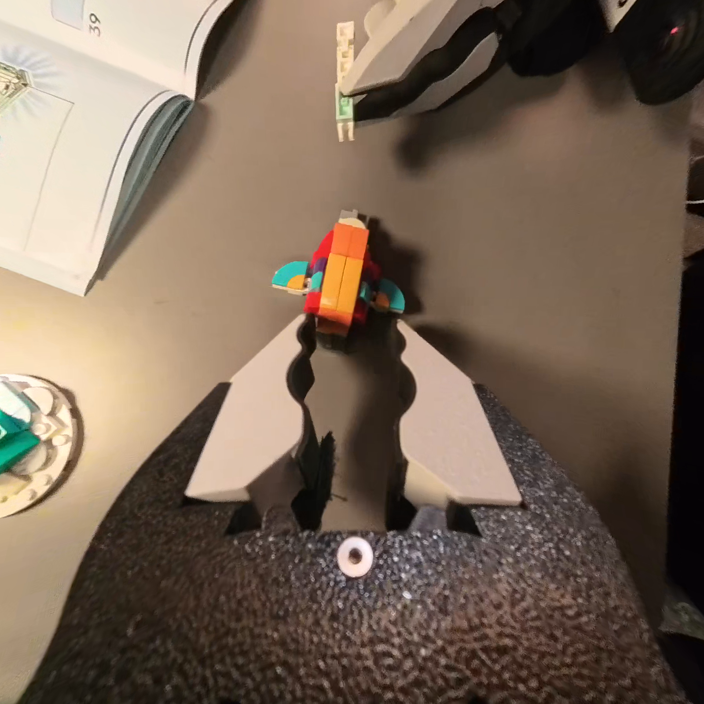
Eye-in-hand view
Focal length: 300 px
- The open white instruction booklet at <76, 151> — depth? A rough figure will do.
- 0.15 m.
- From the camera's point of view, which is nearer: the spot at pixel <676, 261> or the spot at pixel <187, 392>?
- The spot at pixel <187, 392>.
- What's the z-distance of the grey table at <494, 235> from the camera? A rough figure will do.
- 0.18 m.
